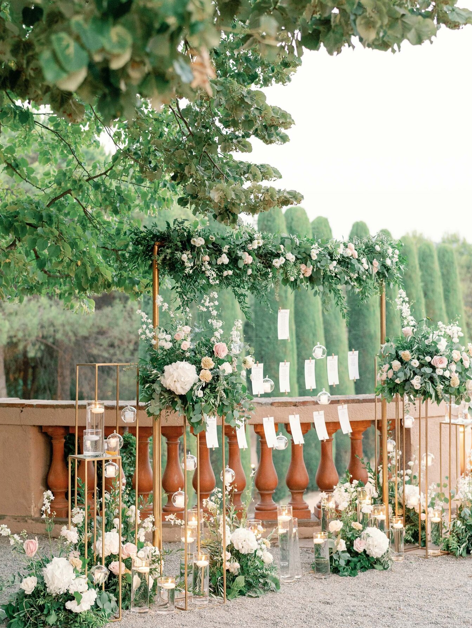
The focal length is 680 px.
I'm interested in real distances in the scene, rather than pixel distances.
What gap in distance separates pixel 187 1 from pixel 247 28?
1.98 meters

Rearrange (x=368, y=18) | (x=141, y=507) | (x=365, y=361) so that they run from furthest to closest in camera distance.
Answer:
(x=365, y=361), (x=141, y=507), (x=368, y=18)

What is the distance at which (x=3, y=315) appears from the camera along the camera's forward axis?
1398 centimetres

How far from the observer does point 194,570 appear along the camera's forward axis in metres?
4.02

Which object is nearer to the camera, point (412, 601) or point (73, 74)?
point (73, 74)

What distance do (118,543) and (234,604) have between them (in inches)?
30.6

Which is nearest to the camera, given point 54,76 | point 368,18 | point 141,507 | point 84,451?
point 54,76

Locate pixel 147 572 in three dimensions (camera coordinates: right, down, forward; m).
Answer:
(-0.50, 1.47, 3.89)

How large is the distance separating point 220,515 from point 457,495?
1949 millimetres

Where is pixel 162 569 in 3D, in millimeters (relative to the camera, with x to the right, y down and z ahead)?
(-463, 1613, 4314)

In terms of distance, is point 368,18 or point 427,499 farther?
point 427,499

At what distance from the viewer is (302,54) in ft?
8.12

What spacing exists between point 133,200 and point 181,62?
4.57 meters

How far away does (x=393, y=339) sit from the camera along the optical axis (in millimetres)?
5010

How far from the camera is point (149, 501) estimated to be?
488 cm

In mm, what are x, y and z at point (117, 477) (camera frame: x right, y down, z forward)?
(-698, 964, 4036)

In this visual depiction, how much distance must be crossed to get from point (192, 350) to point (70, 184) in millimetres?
2186

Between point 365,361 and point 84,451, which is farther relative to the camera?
point 365,361

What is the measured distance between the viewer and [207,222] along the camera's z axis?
5.92 m

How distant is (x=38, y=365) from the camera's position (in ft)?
51.6

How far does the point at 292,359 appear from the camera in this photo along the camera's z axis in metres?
14.2

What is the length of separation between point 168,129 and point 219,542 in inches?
126

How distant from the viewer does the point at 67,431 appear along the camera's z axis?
552cm
